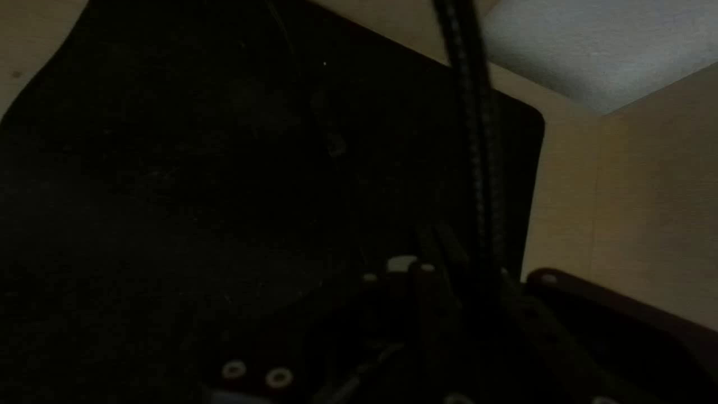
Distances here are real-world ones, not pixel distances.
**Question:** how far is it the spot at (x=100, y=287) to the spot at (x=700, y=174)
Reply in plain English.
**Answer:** The spot at (x=700, y=174) lies at a distance from the spot at (x=100, y=287) of about 50.9 centimetres.

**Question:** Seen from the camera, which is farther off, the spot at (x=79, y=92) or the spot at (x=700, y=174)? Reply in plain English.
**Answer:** Given the spot at (x=79, y=92) and the spot at (x=700, y=174), the farther one from the lens is the spot at (x=700, y=174).

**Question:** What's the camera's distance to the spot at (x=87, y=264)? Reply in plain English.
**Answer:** From the viewpoint of this photo, the spot at (x=87, y=264) is 27.5 centimetres away.

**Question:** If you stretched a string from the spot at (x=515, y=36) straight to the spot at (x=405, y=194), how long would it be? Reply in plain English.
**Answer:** The vector from the spot at (x=515, y=36) to the spot at (x=405, y=194) has a length of 21.6 centimetres.

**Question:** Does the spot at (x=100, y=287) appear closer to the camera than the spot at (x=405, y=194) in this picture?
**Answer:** yes

